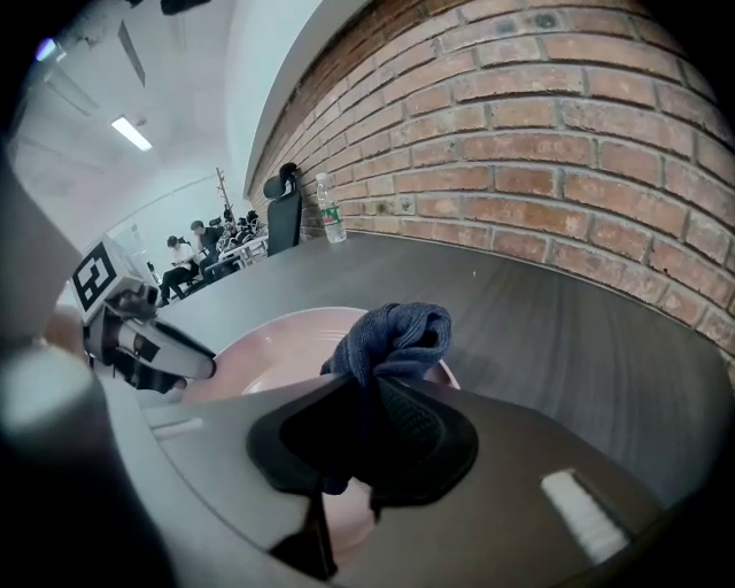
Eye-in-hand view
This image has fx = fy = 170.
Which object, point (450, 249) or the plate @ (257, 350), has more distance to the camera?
Point (450, 249)

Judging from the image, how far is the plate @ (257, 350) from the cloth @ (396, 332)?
17.3cm

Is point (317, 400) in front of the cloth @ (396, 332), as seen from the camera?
Yes

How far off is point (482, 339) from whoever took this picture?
16.4cm

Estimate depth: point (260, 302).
32.3cm

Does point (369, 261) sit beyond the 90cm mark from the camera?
No

